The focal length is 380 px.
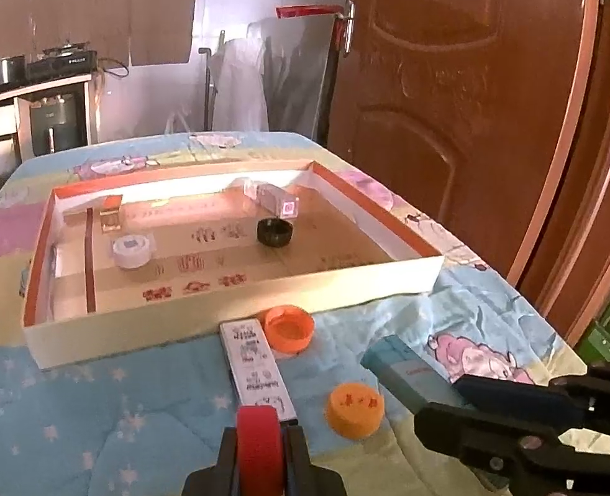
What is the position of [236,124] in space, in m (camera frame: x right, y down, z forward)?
(-0.264, -0.523, 1.508)

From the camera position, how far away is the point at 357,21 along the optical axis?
3.375ft

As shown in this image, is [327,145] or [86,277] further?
[327,145]

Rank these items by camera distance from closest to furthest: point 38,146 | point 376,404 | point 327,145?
point 376,404
point 327,145
point 38,146

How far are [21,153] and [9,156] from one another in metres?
0.138

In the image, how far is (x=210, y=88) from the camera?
1990mm

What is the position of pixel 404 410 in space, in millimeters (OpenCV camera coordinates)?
(57, 88, 194)

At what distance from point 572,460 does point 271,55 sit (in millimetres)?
2146

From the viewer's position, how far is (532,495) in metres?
0.072

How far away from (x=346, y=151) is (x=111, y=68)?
1.418m

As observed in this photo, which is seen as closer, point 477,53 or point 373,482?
point 373,482

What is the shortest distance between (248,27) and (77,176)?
195.2cm

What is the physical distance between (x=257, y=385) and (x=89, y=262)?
17.6cm

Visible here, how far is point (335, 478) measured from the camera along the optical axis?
0.085 m

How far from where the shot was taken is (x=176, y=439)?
0.158 metres

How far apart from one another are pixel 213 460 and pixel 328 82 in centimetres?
134.0

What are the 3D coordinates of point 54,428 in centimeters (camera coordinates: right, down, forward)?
(-12.6, 8.4, 14.5)

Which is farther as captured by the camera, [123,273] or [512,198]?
[512,198]

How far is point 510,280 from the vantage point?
63.9 centimetres

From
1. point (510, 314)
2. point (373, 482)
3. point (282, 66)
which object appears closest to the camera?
point (373, 482)

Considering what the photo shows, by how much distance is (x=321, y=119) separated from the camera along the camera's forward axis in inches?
53.01

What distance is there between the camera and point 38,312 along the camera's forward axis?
195 millimetres

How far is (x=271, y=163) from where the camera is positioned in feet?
1.434
